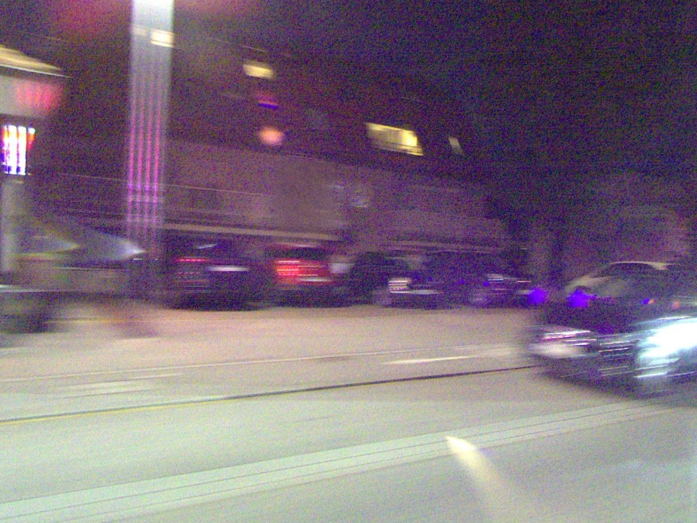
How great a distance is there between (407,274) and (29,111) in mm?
8923

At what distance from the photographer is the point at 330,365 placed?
7.35 m

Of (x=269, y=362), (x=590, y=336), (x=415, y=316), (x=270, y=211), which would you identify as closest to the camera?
(x=590, y=336)

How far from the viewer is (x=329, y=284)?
14.1 meters

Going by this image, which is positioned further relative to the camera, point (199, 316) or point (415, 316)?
point (415, 316)

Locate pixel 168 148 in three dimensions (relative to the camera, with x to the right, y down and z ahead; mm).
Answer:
(-6251, -3763, 20121)

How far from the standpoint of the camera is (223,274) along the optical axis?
12.3 meters

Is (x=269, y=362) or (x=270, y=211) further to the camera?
(x=270, y=211)

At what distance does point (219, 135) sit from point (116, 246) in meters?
5.86

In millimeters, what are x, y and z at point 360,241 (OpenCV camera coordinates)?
(539, -810, 23997)

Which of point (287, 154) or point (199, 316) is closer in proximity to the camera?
point (199, 316)

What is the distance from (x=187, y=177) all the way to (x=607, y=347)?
17.0m

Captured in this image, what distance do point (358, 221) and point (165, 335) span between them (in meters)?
15.7

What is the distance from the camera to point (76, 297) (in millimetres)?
13536

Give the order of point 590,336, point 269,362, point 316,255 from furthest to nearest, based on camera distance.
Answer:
point 316,255 > point 269,362 > point 590,336

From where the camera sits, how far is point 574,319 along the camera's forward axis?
22.6ft

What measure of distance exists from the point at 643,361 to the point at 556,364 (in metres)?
0.97

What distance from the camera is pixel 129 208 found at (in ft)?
64.0

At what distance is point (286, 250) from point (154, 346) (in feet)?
19.9

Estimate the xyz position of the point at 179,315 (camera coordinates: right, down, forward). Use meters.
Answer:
(-3.20, 0.98, 10.97)

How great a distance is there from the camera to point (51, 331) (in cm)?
862

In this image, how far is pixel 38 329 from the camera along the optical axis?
872 cm

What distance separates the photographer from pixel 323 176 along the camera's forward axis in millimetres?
23105
